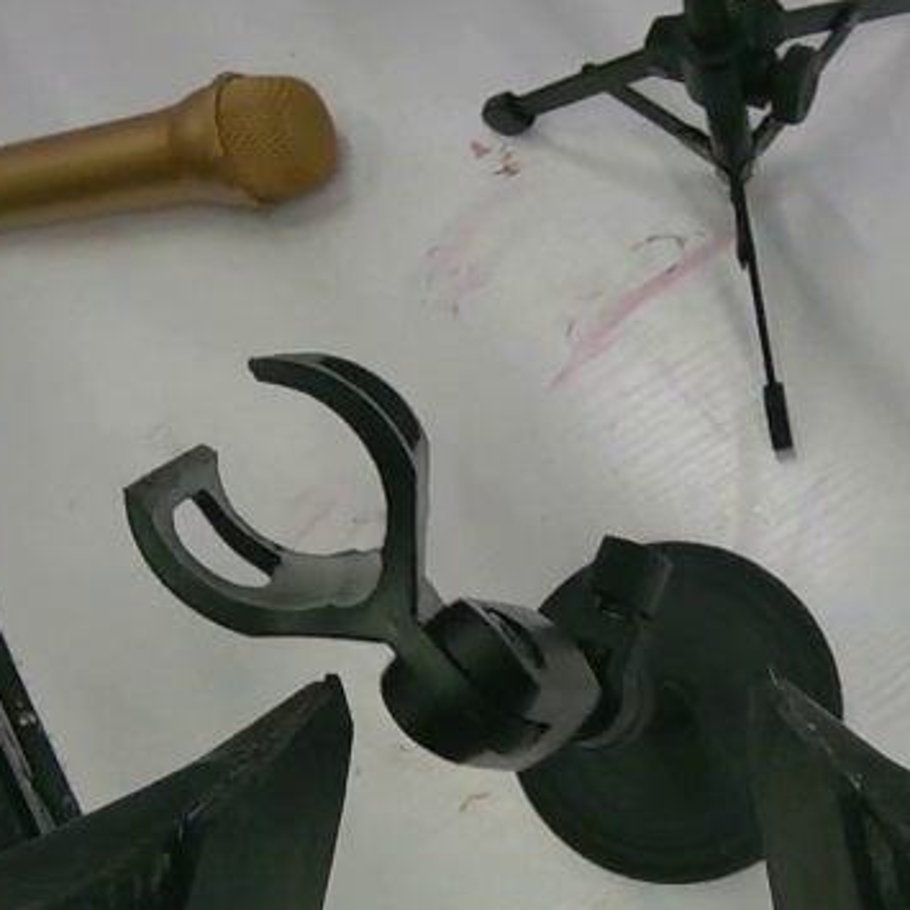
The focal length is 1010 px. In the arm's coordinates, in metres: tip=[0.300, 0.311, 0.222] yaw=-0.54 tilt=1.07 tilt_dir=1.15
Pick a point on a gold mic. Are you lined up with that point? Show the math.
Gold mic: pixel (255, 137)
Going straight down, the gripper lands at: (699, 736)
Error right in the picture ≈ -0.157 m
Error up in the picture ≈ 0.224 m
Picture right, in the arm's axes = (cos(yaw), sin(yaw)) = (cos(-0.54), sin(-0.54)) = (0.858, -0.514)
Picture up, in the arm's axes = (-sin(yaw), cos(yaw)) = (0.514, 0.858)
Move = error right × picture right + error up × picture up = -0.157 × (0.858, -0.514) + 0.224 × (0.514, 0.858) = (-0.020, 0.273) m
New position = tip + move = (0.300, 0.311) + (-0.020, 0.273) = (0.280, 0.584) m
Length of the move = √((-0.020)² + 0.273²) = 0.274 m
Lined up (within 0.02 m)? 0.274 ≥ 0.02, so no
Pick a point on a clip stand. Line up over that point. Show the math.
Clip stand: pixel (647, 785)
Going straight down, the gripper lands at: (699, 736)
Error right in the picture ≈ -0.019 m
Error up in the picture ≈ -0.016 m
Picture right, in the arm's axes = (cos(yaw), sin(yaw)) = (cos(-0.54), sin(-0.54)) = (0.858, -0.514)
Picture up, in the arm's axes = (-sin(yaw), cos(yaw)) = (0.514, 0.858)
Move = error right × picture right + error up × picture up = -0.019 × (0.858, -0.514) + (-0.016) × (0.514, 0.858) = (-0.025, -0.004) m
New position = tip + move = (0.300, 0.311) + (-0.025, -0.004) = (0.275, 0.307) m
Length of the move = √((-0.025)² + (-0.004)²) = 0.025 m
Lined up already (within 0.02 m)? 0.025 ≥ 0.02, so no
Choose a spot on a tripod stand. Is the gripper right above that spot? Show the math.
Tripod stand: pixel (721, 52)
Going straight down, the gripper lands at: (699, 736)
Error right in the picture ≈ 0.021 m
Error up in the picture ≈ 0.192 m
Picture right, in the arm's axes = (cos(yaw), sin(yaw)) = (cos(-0.54), sin(-0.54)) = (0.858, -0.514)
Picture up, in the arm's axes = (-sin(yaw), cos(yaw)) = (0.514, 0.858)
Move = error right × picture right + error up × picture up = 0.021 × (0.858, -0.514) + 0.192 × (0.514, 0.858) = (0.117, 0.154) m
New position = tip + move = (0.300, 0.311) + (0.117, 0.154) = (0.417, 0.465) m
Length of the move = √(0.117² + 0.154²) = 0.193 m
Lined up (within 0.02 m)? 0.193 ≥ 0.02, so no
